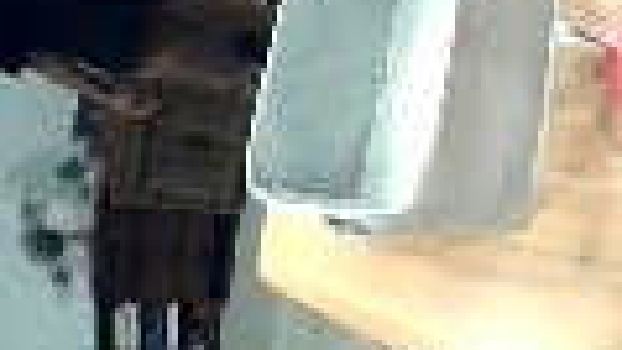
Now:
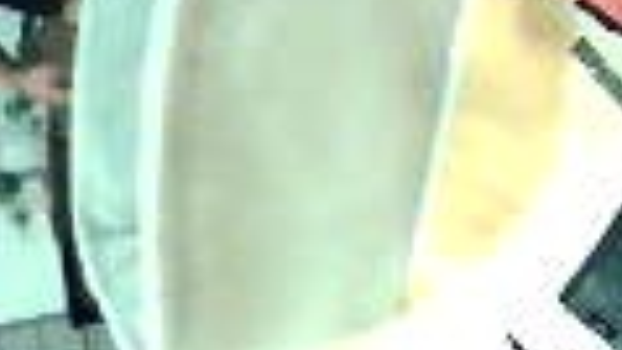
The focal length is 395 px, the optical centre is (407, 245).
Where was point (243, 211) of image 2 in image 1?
[473, 88]
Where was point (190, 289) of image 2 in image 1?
[449, 119]
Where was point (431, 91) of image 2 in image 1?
[541, 68]
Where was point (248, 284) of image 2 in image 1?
[469, 135]
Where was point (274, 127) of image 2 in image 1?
[487, 51]
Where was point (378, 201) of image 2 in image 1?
[521, 122]
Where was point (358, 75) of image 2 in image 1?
[515, 43]
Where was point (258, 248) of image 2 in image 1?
[476, 114]
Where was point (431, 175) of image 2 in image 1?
[542, 121]
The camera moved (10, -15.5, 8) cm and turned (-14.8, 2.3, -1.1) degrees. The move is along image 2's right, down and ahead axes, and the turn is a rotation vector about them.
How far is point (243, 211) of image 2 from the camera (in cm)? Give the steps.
In image 1: (473, 88)
Lens distortion: too large to triangulate
Depth ≈ 14.2 cm
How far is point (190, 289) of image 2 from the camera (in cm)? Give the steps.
In image 1: (449, 119)
Lens distortion: too large to triangulate
Depth ≈ 13.5 cm
